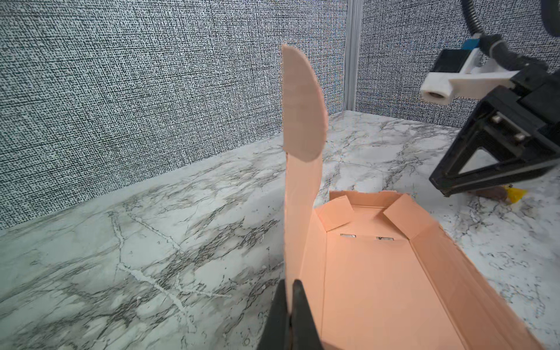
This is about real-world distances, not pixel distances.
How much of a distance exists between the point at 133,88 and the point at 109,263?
0.348 m

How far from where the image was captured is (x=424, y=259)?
204 millimetres

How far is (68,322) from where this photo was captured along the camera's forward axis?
201 mm

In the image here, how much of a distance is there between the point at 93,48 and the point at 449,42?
32.63 inches

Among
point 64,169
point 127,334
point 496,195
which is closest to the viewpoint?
point 127,334

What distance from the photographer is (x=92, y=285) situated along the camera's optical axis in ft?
0.766

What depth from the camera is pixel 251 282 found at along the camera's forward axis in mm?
216

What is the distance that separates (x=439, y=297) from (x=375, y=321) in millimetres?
64

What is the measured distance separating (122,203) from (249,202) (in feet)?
0.839

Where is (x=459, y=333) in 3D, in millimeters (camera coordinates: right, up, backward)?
(134, -113, -152)

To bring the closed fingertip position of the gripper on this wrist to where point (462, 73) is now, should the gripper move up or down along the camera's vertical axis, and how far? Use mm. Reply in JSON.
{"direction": "up", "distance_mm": 147}

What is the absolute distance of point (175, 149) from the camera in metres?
0.509

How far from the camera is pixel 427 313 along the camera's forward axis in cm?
16.8

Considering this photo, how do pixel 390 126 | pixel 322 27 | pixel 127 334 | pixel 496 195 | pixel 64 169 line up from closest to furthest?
pixel 127 334, pixel 496 195, pixel 64 169, pixel 390 126, pixel 322 27

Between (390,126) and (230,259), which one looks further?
(390,126)

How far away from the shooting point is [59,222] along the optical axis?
34.2 centimetres

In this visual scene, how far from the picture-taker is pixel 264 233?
274 millimetres

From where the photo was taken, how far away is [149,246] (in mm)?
276

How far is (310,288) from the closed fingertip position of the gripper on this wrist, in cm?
9.9

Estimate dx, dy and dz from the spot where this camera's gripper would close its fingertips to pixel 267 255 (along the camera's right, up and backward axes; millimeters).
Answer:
(-23, -40, -148)

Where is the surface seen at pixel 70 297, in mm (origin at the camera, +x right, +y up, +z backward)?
(-248, -128, -224)

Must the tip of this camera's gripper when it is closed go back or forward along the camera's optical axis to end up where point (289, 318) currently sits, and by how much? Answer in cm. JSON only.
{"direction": "back", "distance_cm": 2.5}

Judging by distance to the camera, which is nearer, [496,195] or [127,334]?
[127,334]

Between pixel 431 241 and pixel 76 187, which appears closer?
pixel 431 241

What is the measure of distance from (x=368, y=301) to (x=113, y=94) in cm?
56.6

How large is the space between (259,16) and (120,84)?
37.5cm

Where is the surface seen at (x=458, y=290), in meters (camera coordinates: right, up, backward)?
(0.146, -0.089, -0.166)
